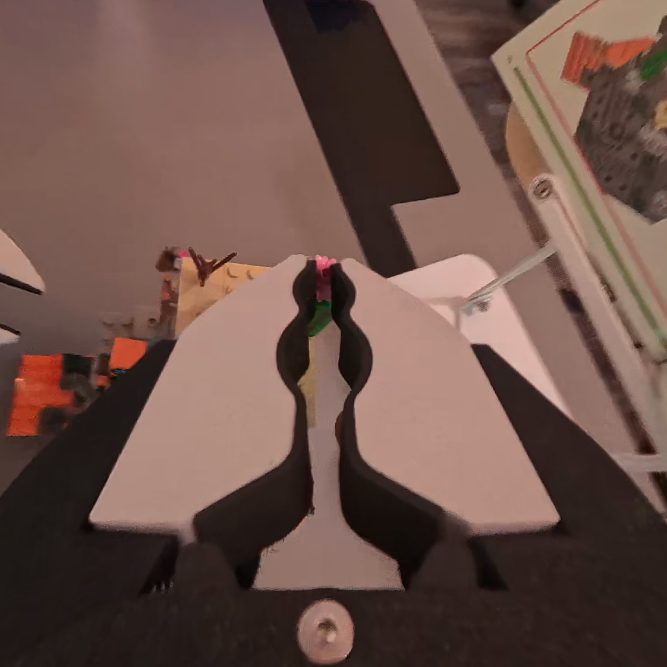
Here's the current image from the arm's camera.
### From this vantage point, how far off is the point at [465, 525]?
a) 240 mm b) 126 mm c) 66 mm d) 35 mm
c) 66 mm

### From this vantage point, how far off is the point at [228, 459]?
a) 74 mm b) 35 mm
a) 74 mm

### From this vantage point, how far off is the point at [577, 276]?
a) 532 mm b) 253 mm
b) 253 mm

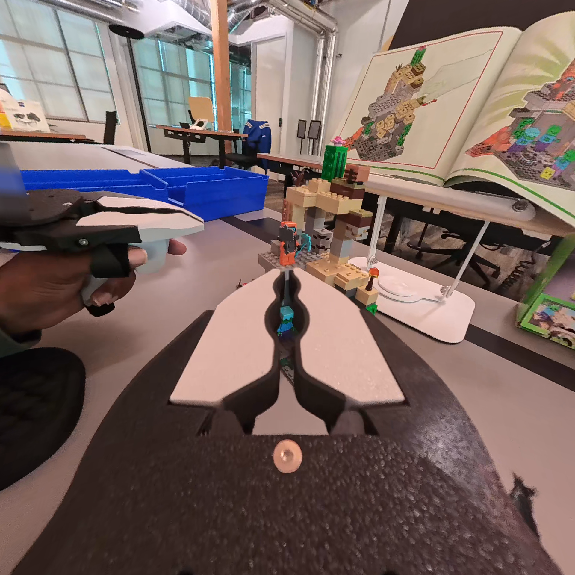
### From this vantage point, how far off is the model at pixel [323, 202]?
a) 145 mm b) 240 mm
b) 240 mm

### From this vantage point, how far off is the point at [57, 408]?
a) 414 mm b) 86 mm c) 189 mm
c) 189 mm

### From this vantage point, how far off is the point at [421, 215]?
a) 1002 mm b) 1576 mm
b) 1576 mm

